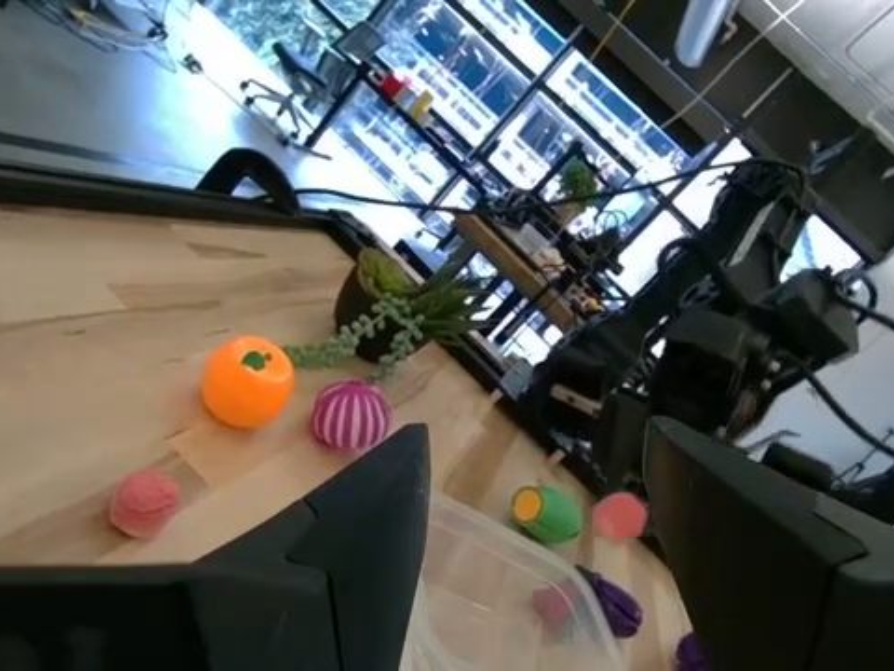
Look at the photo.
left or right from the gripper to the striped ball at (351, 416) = left
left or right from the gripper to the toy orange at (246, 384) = left
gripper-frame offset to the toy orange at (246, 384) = left by 144mm, down by 86mm, forward by 221mm
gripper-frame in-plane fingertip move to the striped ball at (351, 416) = left by 97mm, down by 132mm
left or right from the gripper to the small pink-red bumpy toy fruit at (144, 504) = left
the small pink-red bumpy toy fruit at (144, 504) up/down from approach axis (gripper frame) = down by 100mm
